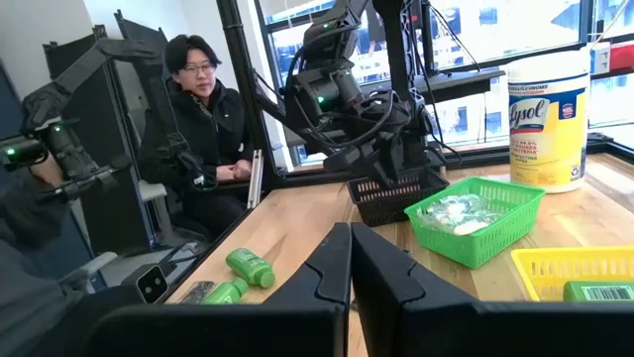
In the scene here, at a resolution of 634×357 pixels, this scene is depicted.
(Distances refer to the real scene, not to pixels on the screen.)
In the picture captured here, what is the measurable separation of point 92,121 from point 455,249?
2.770m

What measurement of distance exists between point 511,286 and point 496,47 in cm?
354.8

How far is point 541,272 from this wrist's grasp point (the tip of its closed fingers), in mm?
286

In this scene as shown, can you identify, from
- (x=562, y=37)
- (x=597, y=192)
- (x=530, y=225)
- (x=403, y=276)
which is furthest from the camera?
(x=562, y=37)

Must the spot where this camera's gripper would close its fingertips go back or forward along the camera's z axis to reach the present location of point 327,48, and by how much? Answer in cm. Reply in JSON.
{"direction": "forward", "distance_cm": 35.0}

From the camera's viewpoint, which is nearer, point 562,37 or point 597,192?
point 597,192

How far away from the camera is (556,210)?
0.471m

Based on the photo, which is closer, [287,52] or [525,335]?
[525,335]

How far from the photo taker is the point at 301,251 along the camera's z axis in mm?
505

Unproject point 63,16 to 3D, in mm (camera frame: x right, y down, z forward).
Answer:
(-1857, -1164, 2288)

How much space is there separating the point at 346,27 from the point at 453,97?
782mm

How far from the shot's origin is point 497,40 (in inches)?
125.47

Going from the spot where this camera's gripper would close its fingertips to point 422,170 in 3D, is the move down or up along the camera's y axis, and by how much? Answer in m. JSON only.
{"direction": "up", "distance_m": 0.036}

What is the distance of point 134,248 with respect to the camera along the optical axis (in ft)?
8.342

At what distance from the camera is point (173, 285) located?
46.6cm

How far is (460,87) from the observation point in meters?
1.108

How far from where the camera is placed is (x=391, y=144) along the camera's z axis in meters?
0.504

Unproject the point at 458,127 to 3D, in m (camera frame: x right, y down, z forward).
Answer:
(1.362, -0.529, 3.270)

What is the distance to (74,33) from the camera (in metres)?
2.314

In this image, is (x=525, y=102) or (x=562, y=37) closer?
(x=525, y=102)

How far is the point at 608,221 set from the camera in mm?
423

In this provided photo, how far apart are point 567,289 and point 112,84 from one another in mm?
2816

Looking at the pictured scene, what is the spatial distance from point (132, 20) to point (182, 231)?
1.971 m

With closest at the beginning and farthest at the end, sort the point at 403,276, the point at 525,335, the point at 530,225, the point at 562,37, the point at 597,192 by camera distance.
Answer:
the point at 525,335, the point at 403,276, the point at 530,225, the point at 597,192, the point at 562,37

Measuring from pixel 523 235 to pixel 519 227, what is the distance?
23 mm

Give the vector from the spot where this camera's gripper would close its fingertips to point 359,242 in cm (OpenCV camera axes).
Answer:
(-0.1, -0.1, -2.1)

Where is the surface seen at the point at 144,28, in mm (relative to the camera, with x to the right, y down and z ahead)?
(-1456, -1223, 2592)
